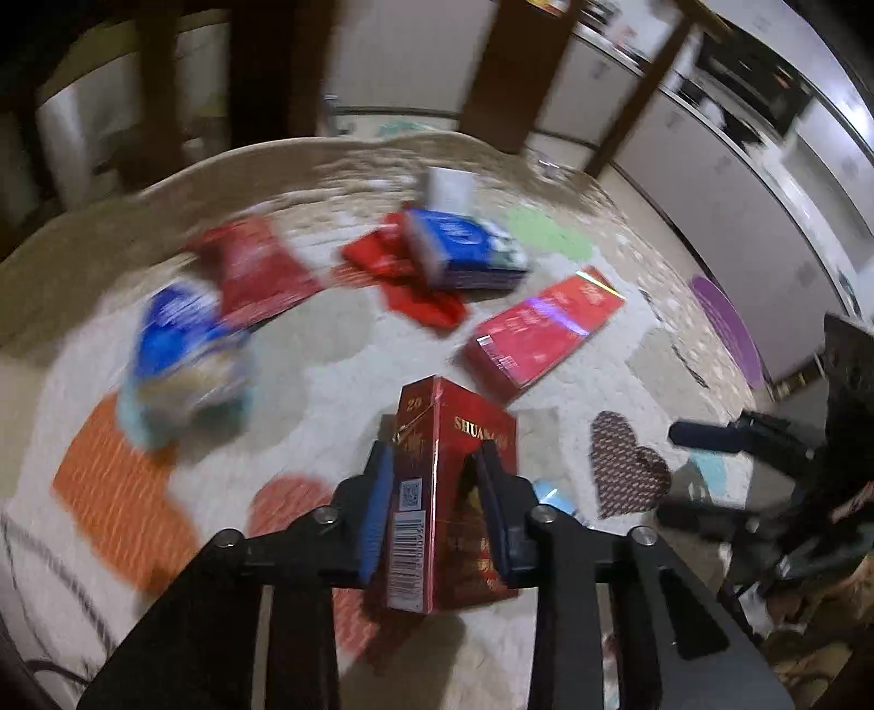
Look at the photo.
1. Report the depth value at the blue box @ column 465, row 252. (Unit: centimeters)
18.3 cm
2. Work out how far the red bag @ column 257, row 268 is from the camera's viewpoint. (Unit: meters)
0.159 m
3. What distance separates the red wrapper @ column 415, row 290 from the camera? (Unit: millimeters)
196 mm
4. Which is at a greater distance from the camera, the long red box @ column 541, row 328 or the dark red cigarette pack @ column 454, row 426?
the long red box
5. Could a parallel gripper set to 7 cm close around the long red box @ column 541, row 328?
yes
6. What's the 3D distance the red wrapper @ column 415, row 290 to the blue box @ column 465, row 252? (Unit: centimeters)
3.7 cm
